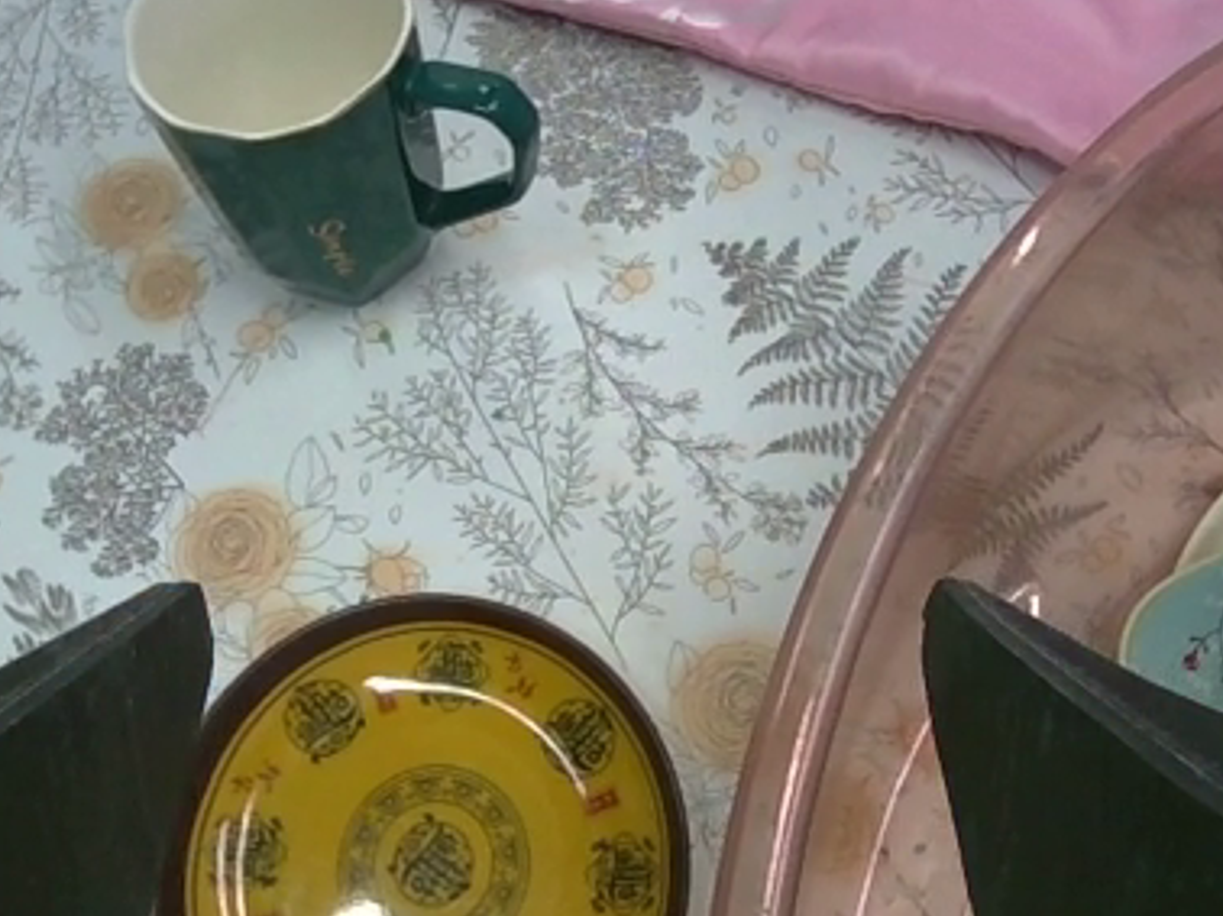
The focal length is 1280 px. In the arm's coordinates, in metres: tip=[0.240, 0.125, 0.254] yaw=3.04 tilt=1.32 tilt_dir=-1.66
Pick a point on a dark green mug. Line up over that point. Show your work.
Dark green mug: pixel (283, 72)
Where the gripper would land: (610, 872)
Gap right in the image ≈ -0.095 m
Gap up in the image ≈ 0.220 m
Image right, in the arm's axes = (cos(yaw), sin(yaw)) = (cos(3.04), sin(3.04)) = (-0.995, 0.101)
Image up, in the arm's axes = (-sin(yaw), cos(yaw)) = (-0.101, -0.995)
Move = gap right · image right + gap up · image up = -0.095 · (-0.995, 0.101) + 0.220 · (-0.101, -0.995) = (0.072, -0.228) m
Goal = tip + move = (0.240, 0.125) + (0.072, -0.228) = (0.312, -0.103) m
Distance to move = √(0.072² + (-0.228)²) = 0.239 m
Lined up already (within 0.02 m)? 0.239 ≥ 0.02, so no
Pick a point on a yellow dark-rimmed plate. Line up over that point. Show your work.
Yellow dark-rimmed plate: pixel (425, 904)
Where the gripper would land: (610, 872)
Gap right in the image ≈ -0.051 m
Gap up in the image ≈ -0.008 m
Image right, in the arm's axes = (cos(yaw), sin(yaw)) = (cos(3.04), sin(3.04)) = (-0.995, 0.101)
Image up, in the arm's axes = (-sin(yaw), cos(yaw)) = (-0.101, -0.995)
Move = gap right · image right + gap up · image up = -0.051 · (-0.995, 0.101) + (-0.008) · (-0.101, -0.995) = (0.052, 0.003) m
Goal = tip + move = (0.240, 0.125) + (0.052, 0.003) = (0.292, 0.128) m
Distance to move = √(0.052² + 0.003²) = 0.052 m
Lined up already (within 0.02 m)? 0.052 ≥ 0.02, so no
